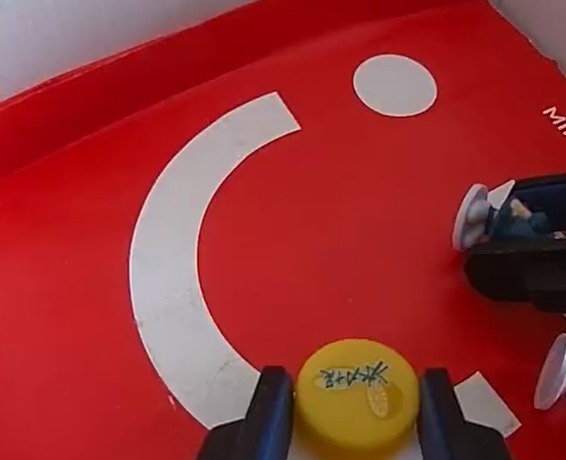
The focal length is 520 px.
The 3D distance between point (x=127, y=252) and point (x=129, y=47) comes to 2.7 inches.
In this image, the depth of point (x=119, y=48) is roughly 6.3 inches.
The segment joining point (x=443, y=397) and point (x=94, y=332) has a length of 3.7 inches.
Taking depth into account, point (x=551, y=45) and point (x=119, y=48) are 7.1 inches apart.
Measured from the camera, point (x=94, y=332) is 5.4 inches away.
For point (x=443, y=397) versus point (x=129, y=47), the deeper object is point (x=129, y=47).
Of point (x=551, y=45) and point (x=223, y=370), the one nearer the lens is point (x=223, y=370).
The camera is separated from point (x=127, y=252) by 5.9 inches.
